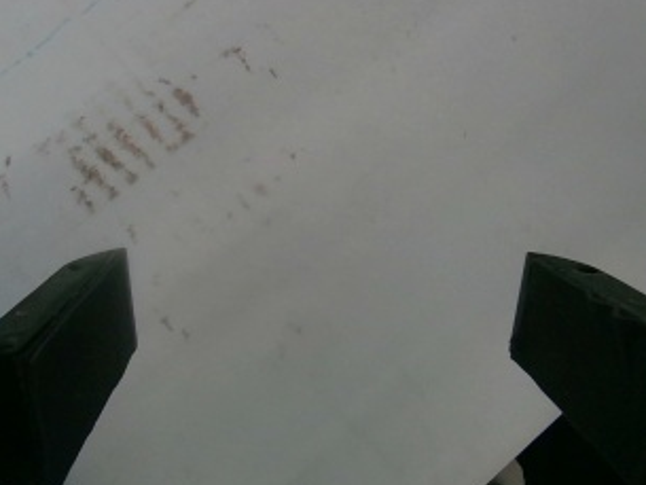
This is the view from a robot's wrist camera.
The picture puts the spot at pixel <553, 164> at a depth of 10 inches.
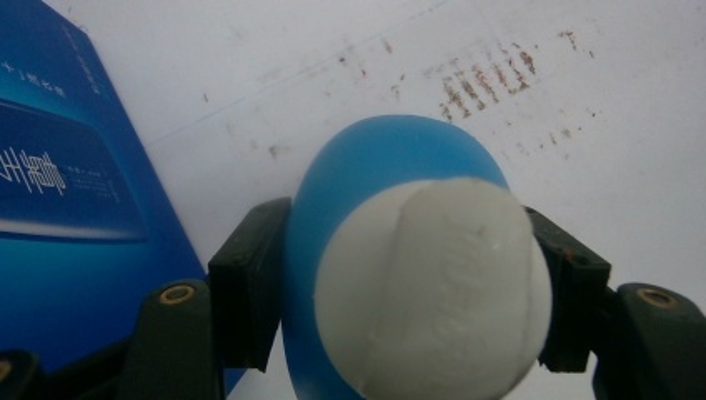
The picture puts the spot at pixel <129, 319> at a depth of 6 inches.
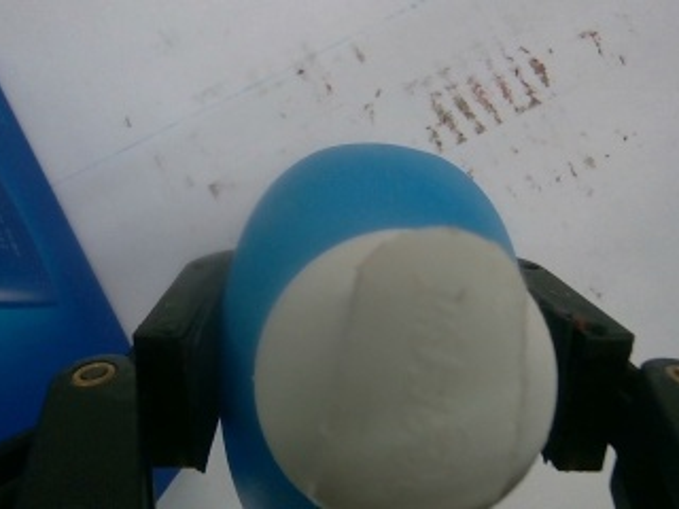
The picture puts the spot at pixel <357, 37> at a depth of 10 inches.
